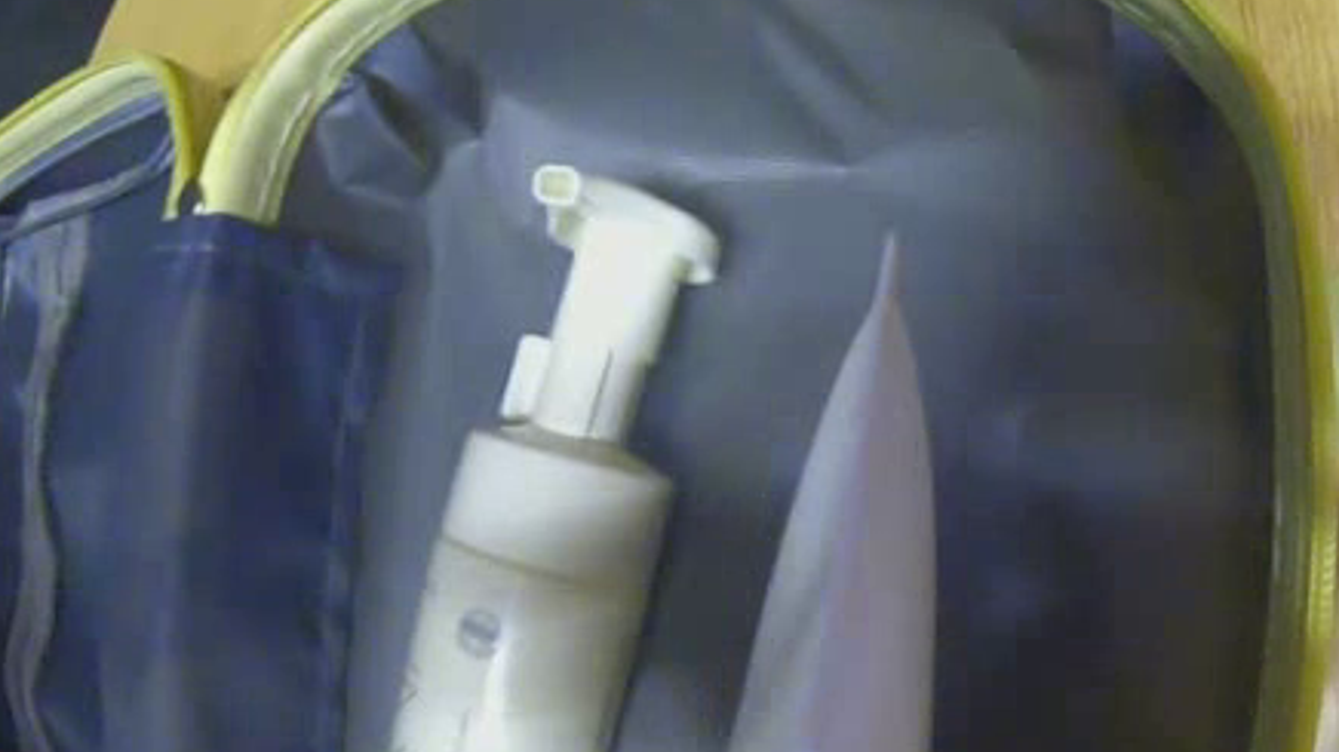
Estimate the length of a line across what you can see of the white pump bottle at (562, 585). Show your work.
True span ≈ 4.5 cm
Endpoints: (434, 555), (646, 606)
Span in pixels = √((646 - 434)² + (606 - 555)²) = 218 px
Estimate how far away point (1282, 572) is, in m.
0.119
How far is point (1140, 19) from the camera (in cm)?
13.7
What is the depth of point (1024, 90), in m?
0.165
